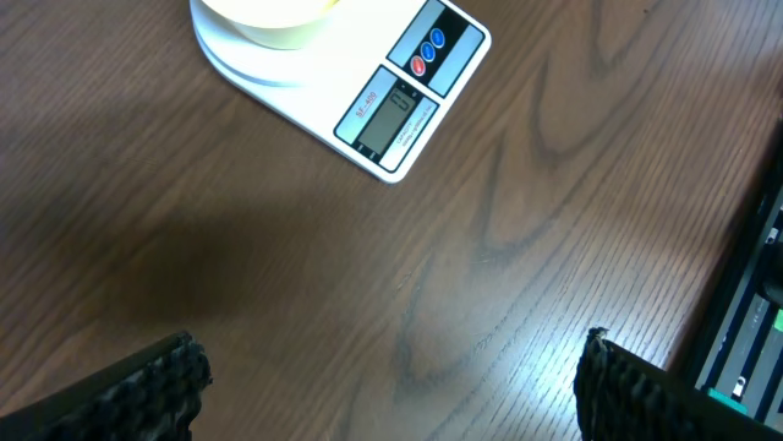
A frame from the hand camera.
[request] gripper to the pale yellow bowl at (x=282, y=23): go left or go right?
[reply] left
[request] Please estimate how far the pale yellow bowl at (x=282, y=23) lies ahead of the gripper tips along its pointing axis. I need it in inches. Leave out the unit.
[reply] 7.7
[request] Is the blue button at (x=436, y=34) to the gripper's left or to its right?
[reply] right
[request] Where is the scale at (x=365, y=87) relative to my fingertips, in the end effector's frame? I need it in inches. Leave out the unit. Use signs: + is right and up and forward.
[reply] -0.9, 1.2, 9.6
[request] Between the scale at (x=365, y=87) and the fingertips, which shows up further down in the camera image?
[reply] The fingertips
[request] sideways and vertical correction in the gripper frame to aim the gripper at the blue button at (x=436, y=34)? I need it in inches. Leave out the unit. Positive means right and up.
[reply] 1.3, 2.6
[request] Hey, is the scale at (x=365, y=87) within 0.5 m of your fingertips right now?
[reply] Yes
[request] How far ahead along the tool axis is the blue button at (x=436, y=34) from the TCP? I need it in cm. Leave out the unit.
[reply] 27.5
